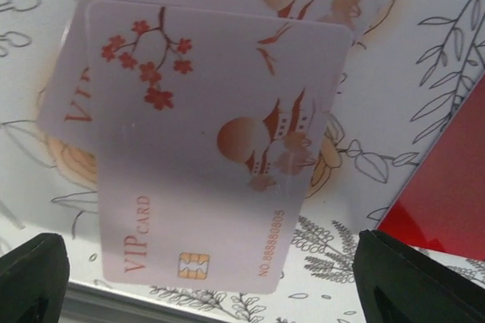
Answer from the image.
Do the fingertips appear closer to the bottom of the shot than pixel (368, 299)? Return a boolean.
false
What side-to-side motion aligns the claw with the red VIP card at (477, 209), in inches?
right: 3 in
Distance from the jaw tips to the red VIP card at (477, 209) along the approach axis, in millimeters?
approx. 8 mm
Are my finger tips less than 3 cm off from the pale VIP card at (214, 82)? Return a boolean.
false
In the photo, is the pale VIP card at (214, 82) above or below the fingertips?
above
